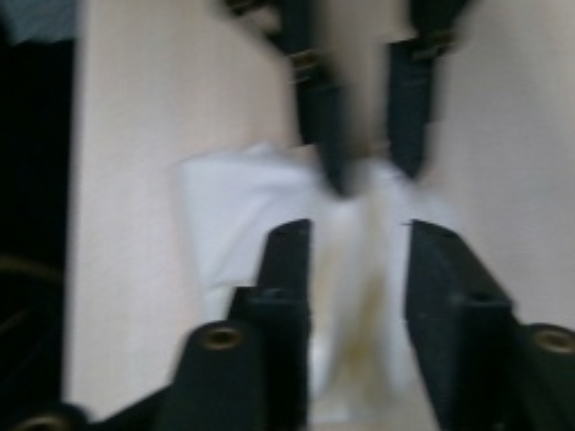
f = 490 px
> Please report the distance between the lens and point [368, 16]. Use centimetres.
20.5
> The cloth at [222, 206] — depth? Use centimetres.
15.6
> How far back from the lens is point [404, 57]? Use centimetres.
14.1
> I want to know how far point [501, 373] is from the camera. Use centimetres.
6.7
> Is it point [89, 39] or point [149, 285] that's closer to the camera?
point [149, 285]
